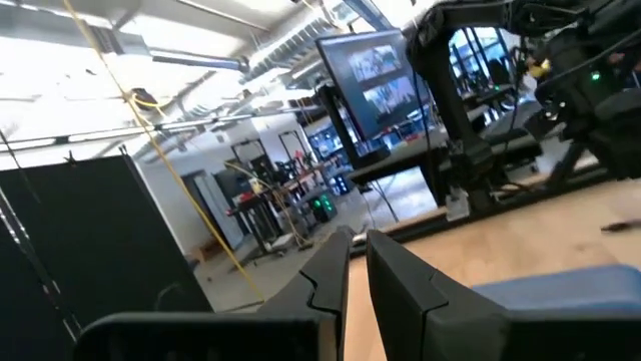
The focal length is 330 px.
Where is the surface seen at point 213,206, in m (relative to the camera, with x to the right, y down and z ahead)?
(-1.731, 0.348, 5.144)

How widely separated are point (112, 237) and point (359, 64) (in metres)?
1.82

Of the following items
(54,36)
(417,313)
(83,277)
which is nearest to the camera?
(417,313)

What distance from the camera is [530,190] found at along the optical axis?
675 mm

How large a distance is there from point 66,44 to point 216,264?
3.59m

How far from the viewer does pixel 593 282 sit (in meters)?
0.34

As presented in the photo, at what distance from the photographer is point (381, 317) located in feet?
0.29

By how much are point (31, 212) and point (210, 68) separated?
305.7 centimetres

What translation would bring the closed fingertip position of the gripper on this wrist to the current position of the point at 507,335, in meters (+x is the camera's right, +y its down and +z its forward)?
(0.011, -0.001, -0.072)

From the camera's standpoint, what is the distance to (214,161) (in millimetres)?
5375

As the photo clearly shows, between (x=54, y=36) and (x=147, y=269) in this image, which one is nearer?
(x=147, y=269)

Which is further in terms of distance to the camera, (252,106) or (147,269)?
(252,106)

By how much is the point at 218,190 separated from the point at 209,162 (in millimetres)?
511

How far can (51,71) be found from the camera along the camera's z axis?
126.06 inches

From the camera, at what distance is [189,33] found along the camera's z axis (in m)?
3.88

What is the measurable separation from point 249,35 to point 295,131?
165.7cm

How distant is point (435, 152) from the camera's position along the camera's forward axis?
108.5cm

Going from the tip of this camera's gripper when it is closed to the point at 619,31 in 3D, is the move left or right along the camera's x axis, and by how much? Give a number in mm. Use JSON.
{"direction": "right", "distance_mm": 335}

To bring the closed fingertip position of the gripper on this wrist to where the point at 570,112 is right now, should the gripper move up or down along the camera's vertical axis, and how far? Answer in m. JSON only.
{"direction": "up", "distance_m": 0.111}

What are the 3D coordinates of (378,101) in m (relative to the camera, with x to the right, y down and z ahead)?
(0.222, -0.330, 1.303)

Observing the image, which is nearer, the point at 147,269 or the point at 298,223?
the point at 147,269

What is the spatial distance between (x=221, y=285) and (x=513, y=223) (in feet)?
13.96

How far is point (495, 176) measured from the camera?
71.1cm

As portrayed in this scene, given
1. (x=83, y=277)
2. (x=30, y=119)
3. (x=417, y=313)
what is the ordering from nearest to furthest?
(x=417, y=313), (x=83, y=277), (x=30, y=119)

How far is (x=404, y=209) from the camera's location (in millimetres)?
3292

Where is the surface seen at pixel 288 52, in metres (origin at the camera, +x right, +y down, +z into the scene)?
(-0.510, -1.970, 4.855)

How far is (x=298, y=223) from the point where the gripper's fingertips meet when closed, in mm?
4580
